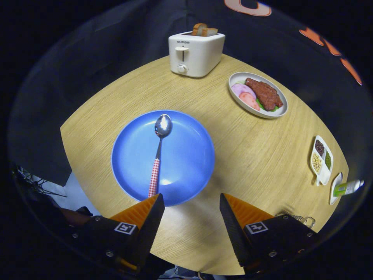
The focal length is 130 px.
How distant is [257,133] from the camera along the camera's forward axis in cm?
28.3

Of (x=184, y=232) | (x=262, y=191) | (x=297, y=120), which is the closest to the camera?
(x=184, y=232)

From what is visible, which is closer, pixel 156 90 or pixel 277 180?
pixel 277 180

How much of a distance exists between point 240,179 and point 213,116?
18.3 centimetres

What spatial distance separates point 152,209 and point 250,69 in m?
0.615

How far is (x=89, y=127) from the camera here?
0.990 feet

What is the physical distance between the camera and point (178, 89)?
35.3 centimetres

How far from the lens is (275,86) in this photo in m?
0.333

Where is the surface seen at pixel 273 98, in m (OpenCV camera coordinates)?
(0.262, -0.149, 0.303)

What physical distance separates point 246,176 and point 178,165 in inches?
5.76

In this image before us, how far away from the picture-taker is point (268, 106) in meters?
0.302

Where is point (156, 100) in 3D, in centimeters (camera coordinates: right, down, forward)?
(-8.3, -12.6, 33.4)

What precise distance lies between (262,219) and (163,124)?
258mm

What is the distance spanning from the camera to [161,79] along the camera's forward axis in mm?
382

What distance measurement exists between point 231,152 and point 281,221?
214 millimetres

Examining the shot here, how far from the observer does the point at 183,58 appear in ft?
0.998

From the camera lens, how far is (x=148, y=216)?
90 millimetres

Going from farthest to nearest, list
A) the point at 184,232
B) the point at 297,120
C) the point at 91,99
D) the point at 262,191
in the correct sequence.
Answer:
the point at 91,99, the point at 297,120, the point at 262,191, the point at 184,232

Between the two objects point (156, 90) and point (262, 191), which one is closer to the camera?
point (262, 191)

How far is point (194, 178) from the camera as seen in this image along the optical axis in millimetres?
223

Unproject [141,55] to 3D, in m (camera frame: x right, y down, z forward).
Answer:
(-0.288, -0.603, 0.591)

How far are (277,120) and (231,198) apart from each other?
1.038 ft
